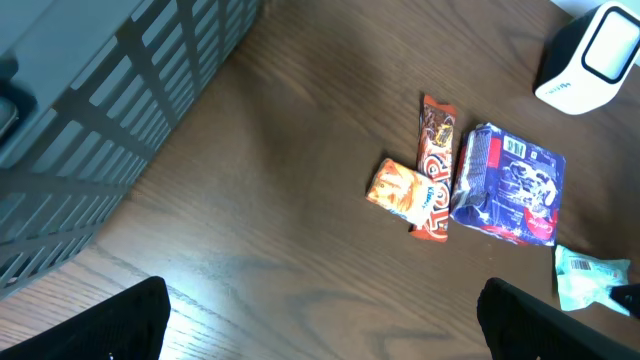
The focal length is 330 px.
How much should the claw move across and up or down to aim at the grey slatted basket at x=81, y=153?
Left: 0.130 m / up: 0.009 m
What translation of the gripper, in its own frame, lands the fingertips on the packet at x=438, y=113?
Right: 0.146 m / down: 0.031 m / forward: 0.335 m
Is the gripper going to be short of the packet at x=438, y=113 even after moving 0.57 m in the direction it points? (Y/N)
N
